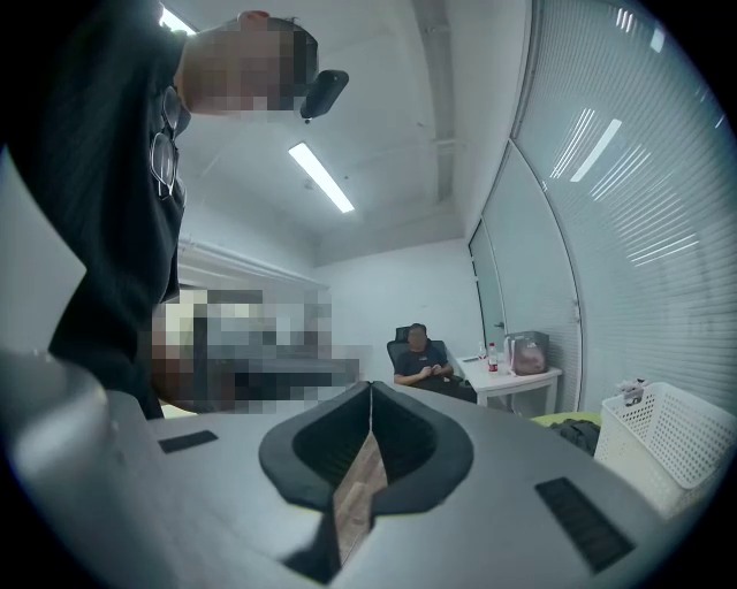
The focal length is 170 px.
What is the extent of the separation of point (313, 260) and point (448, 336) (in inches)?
117.14

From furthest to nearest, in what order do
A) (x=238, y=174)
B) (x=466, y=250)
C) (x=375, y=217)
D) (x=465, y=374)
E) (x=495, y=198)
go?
(x=375, y=217) > (x=466, y=250) > (x=238, y=174) > (x=495, y=198) > (x=465, y=374)

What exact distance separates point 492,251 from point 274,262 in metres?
3.098

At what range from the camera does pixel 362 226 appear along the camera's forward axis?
11.108 feet

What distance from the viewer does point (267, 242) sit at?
8.161 ft

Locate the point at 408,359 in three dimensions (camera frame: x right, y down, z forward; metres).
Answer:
(0.345, 0.608, 1.532)

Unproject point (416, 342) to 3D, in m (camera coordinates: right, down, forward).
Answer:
(0.425, 0.454, 1.567)

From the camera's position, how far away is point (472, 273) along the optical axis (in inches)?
101.18

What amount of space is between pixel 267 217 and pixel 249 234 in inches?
19.40

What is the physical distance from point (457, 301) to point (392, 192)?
2176 millimetres

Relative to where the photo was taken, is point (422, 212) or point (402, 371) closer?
point (402, 371)

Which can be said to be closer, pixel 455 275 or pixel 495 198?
pixel 495 198

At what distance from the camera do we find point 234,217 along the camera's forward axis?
1932 millimetres

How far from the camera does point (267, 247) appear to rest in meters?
2.490

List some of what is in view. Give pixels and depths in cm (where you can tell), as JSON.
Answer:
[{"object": "seated person", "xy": [420, 357], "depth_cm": 154.1}, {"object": "dark garment", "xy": [575, 433]}, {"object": "small white table", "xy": [513, 377], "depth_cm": 84.1}]

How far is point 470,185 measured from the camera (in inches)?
73.83

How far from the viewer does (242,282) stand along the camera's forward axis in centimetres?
203.0

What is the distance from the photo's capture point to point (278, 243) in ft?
8.804
